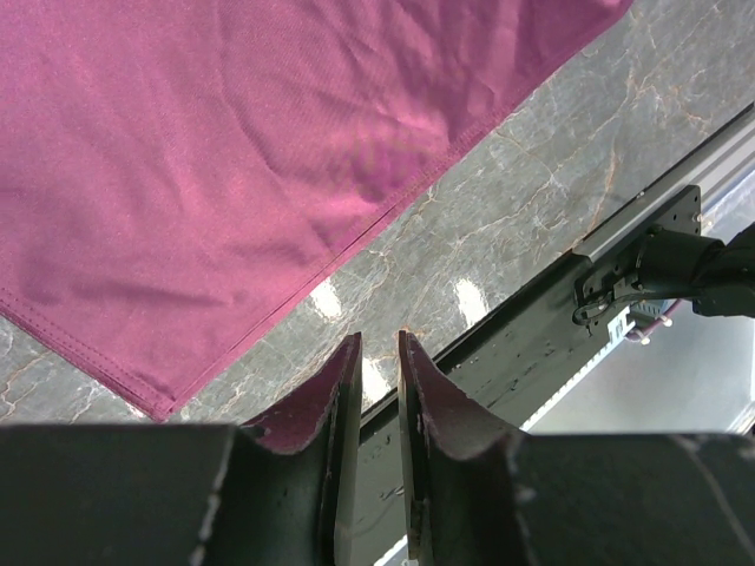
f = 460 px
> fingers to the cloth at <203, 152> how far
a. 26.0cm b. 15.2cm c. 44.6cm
b
